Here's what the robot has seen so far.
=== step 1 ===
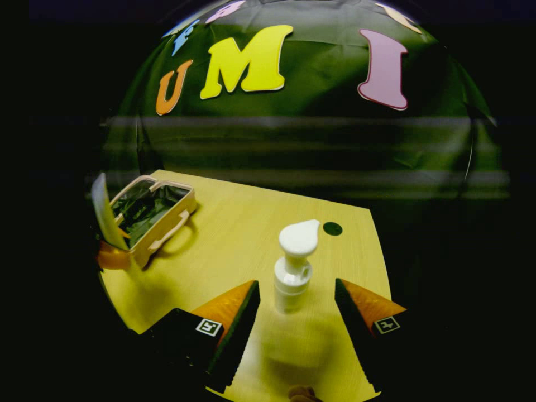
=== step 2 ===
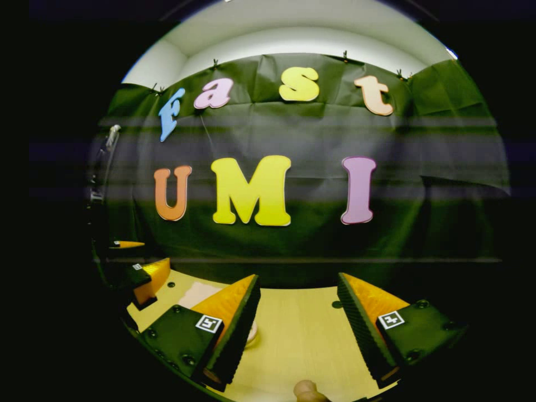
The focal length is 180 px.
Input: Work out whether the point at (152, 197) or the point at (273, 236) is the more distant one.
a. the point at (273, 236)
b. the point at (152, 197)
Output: b.
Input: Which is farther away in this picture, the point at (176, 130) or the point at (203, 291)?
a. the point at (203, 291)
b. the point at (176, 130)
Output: b.
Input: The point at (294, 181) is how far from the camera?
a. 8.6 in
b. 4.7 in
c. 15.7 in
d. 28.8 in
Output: d.
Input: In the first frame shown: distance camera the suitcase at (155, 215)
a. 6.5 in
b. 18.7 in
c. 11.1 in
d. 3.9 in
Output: b.
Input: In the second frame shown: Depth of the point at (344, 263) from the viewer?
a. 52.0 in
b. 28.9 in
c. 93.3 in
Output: b.
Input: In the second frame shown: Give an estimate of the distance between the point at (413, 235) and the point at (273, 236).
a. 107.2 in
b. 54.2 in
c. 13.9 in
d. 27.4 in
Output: d.
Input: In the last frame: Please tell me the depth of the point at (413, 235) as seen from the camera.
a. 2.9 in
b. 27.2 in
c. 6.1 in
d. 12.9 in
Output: b.
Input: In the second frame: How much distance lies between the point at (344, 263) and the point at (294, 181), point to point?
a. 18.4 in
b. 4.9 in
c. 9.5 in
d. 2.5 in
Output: a.
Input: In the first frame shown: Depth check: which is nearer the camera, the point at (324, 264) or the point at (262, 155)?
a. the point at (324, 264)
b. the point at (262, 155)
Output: a.
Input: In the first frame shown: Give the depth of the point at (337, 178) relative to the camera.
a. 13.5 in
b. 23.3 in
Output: b.
